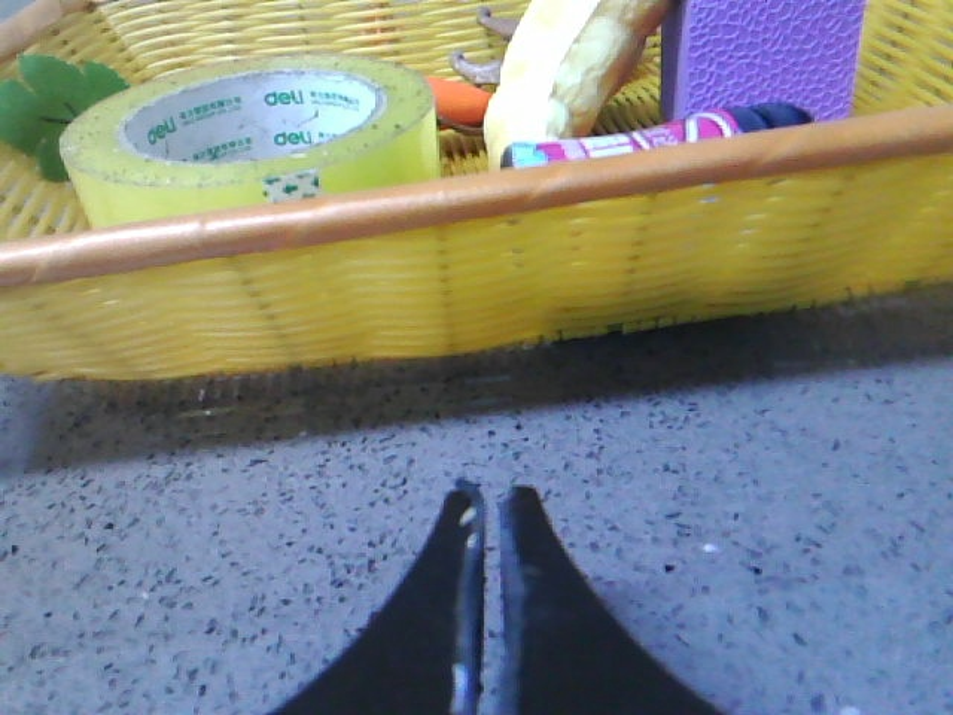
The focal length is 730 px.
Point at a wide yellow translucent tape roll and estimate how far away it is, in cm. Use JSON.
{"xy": [255, 137], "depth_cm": 27.0}
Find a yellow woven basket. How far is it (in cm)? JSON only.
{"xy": [448, 285], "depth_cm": 16.8}
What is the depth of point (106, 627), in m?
0.150
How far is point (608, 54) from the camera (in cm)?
27.4
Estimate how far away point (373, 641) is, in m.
0.075
